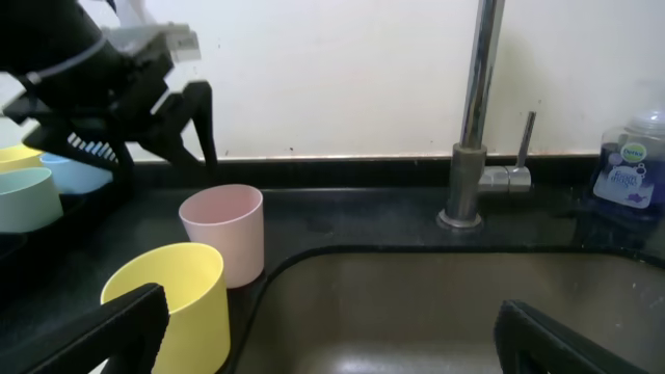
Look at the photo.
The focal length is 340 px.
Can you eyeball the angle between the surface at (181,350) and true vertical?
~1°.
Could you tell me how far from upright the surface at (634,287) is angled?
~12°.
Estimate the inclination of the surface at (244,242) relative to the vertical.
~5°.
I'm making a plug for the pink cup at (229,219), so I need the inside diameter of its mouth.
~6.6 centimeters.
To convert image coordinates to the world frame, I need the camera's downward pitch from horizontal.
~28°.
